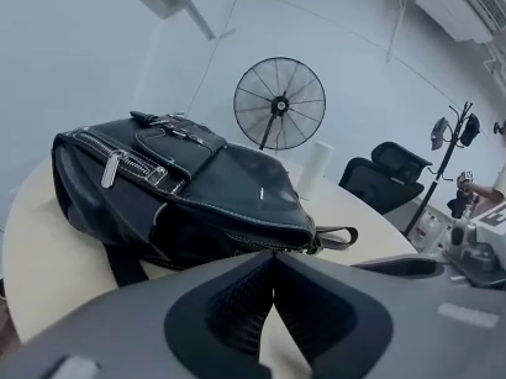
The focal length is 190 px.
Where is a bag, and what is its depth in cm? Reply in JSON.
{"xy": [170, 195], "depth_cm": 14.9}
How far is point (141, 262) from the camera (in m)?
0.170
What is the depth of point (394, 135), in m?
1.928
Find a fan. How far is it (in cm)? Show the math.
Position in the image: (280, 96)
Endpoints: (246, 135), (311, 71)
Size in the image = √((311 - 246)² + (135 - 71)²) = 91 px
True size ≈ 76.9 cm
Depth = focal length · true size / size in the image = 190 · 76.9 / 91 = 160.6 cm
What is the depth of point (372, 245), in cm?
40.4
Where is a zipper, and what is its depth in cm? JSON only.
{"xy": [146, 168], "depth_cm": 14.9}
